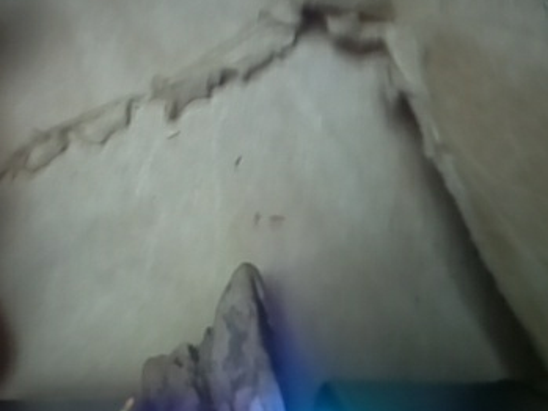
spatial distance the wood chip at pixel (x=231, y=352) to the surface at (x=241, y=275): 1.1 centimetres
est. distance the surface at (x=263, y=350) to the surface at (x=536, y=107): 5.0 centimetres
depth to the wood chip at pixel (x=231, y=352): 7.2 centimetres
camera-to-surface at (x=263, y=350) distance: 7.1 centimetres
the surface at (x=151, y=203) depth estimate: 7.4 centimetres
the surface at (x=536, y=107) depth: 7.4 centimetres
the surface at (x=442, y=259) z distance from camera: 7.4 centimetres
